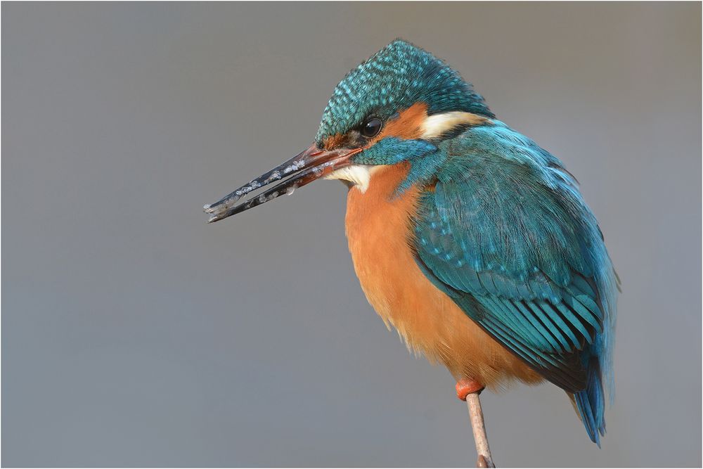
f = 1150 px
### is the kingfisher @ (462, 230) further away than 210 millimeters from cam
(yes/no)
yes

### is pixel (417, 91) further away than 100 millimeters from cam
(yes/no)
yes

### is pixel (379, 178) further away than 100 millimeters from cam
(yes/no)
yes

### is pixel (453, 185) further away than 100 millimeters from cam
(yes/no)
yes

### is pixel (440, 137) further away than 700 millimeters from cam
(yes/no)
no

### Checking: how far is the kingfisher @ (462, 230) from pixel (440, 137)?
28 millimeters

